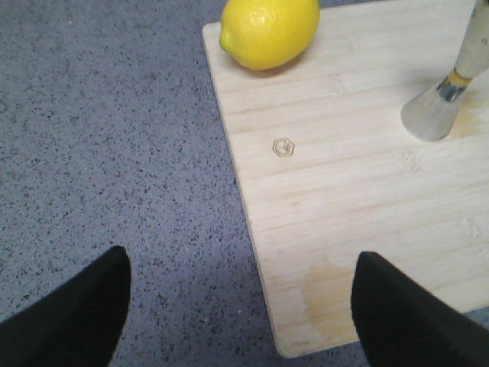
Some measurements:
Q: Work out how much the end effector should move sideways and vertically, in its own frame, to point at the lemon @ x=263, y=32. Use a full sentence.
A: The alignment correction needed for the lemon @ x=263, y=32 in the tool frame is 1.7 cm to the right and 6.8 cm up.
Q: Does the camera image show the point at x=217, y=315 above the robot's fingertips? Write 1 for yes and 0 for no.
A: 0.
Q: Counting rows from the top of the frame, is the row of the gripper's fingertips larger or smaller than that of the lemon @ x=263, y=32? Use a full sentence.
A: The row number is larger for the gripper's fingertips.
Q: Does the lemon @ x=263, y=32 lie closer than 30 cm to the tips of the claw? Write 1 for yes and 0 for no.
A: 1
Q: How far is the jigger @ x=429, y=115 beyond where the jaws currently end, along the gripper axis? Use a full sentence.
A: Moving straight along its axis, the tool tip reaches the level of the jigger @ x=429, y=115 after 18.6 cm.
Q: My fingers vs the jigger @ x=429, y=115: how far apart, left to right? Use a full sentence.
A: Laterally, the jigger @ x=429, y=115 lies away from the gripper tips by 14.3 cm to the right.
